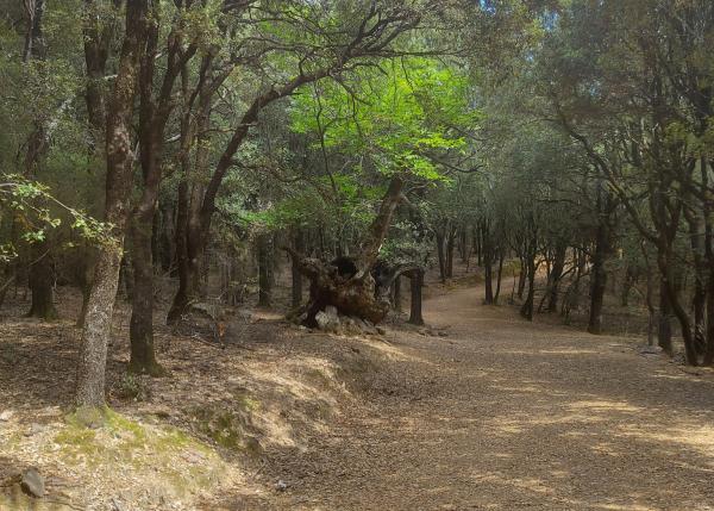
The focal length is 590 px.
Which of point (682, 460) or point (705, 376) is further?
point (705, 376)

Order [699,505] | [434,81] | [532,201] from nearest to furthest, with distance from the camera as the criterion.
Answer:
[699,505] → [434,81] → [532,201]

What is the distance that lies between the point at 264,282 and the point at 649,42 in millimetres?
15971

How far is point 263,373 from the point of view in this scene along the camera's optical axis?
393 inches

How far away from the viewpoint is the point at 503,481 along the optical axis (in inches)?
258

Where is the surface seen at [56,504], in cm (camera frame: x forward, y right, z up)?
(486, -249, -206)

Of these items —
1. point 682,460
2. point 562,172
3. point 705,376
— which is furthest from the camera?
point 562,172

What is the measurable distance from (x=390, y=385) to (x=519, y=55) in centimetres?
693

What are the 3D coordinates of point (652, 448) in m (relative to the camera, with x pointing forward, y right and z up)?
(7.57, 3.81, -2.49)

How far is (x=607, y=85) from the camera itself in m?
14.1

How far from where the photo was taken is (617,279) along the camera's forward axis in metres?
38.8

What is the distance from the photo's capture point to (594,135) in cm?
1727

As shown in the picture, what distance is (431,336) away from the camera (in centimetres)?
2103

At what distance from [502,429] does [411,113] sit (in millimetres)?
9783

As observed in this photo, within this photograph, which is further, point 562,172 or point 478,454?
point 562,172

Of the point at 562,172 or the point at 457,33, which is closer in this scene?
the point at 457,33

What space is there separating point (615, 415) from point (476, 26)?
6.72 m

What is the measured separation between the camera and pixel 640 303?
1431 inches

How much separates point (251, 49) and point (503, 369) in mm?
9581

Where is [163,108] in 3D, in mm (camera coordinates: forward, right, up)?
(8117, -2676, 2025)

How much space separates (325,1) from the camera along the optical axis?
10219 mm

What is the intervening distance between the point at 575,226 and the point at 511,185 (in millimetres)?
3839

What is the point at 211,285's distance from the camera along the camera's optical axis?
27609mm
